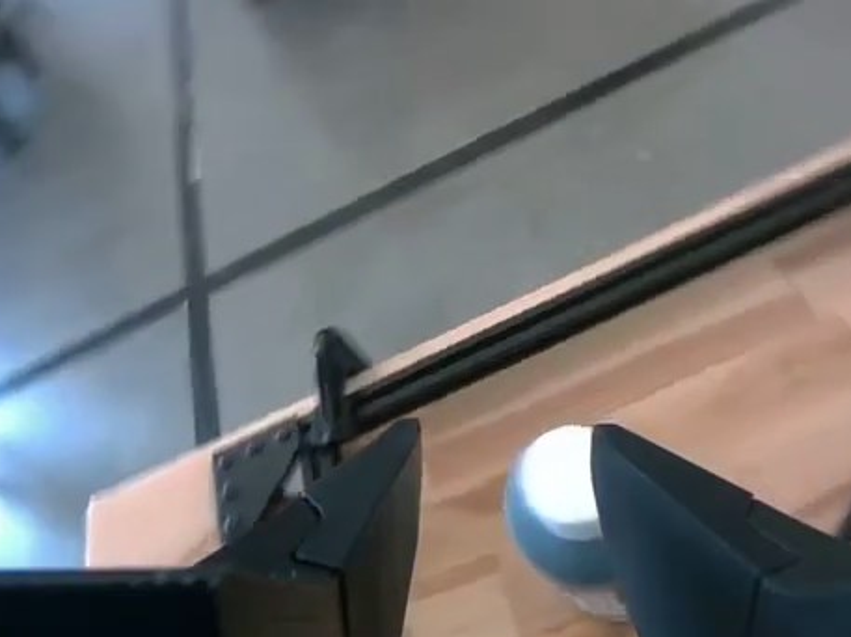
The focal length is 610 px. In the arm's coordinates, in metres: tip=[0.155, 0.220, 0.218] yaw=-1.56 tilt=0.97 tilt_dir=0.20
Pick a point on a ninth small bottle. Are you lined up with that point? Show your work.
Ninth small bottle: at (568, 507)
Spot straight below the gripper: (578, 590)
Error right in the picture ~ 0.002 m
Error up in the picture ~ 0.021 m
Picture right, in the arm's axes = (cos(yaw), sin(yaw)) = (cos(-1.56), sin(-1.56)) = (0.011, -1.000)
Picture up, in the arm's axes = (-sin(yaw), cos(yaw)) = (1.000, 0.011)
Move = error right * picture right + error up * picture up = 0.002 * (0.011, -1.000) + 0.021 * (1.000, 0.011) = (0.021, -0.002) m
New position = tip + move = (0.155, 0.220) + (0.021, -0.002) = (0.176, 0.218) m
Length of the move = sqrt(0.021**2 + (-0.002)**2) = 0.021 m
Lined up (within 0.02 m)? 0.021 >= 0.02, so no
